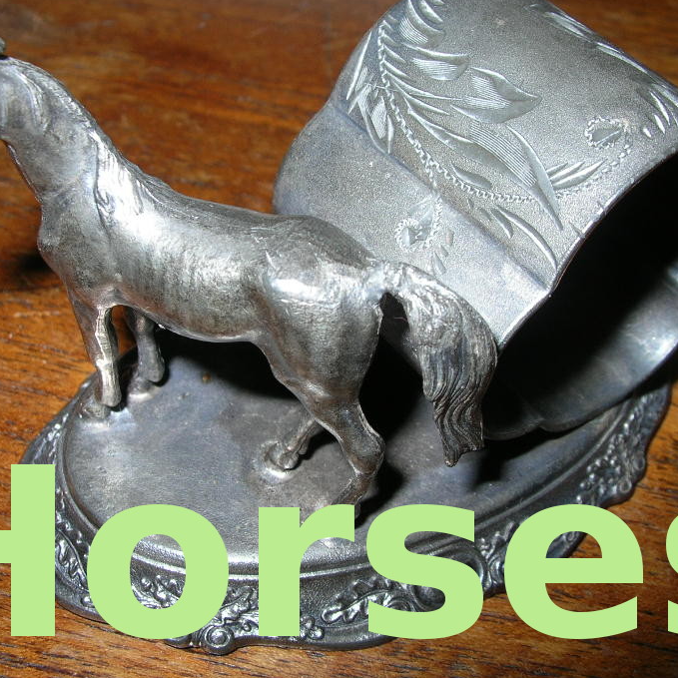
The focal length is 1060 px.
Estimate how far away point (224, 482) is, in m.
0.140
